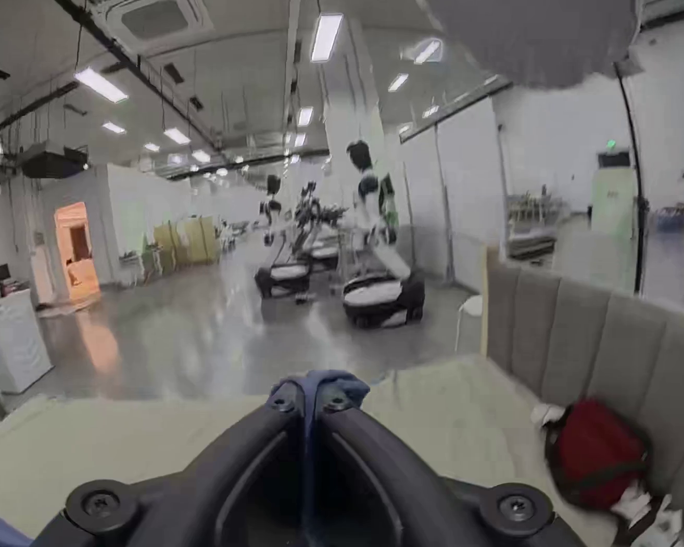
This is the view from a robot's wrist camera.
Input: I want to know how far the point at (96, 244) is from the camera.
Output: 5.38 m
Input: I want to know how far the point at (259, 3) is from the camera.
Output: 3.48 m
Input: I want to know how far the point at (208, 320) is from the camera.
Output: 3.38 m
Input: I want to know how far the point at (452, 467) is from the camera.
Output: 0.56 m
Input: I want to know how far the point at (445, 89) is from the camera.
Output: 6.66 m
